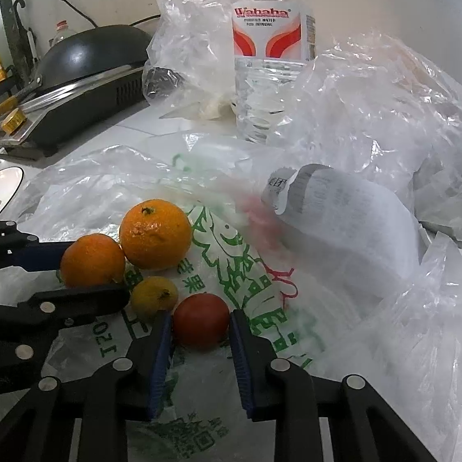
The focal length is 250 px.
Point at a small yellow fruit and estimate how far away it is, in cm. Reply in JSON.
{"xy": [154, 294], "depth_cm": 12.5}
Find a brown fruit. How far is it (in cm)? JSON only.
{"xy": [200, 322], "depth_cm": 11.2}
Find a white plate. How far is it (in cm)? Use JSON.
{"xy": [3, 182], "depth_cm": 25.8}
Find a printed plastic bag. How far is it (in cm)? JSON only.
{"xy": [373, 110], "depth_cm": 8.6}
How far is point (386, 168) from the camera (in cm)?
9.1
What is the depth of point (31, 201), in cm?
14.8
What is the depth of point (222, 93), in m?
0.27
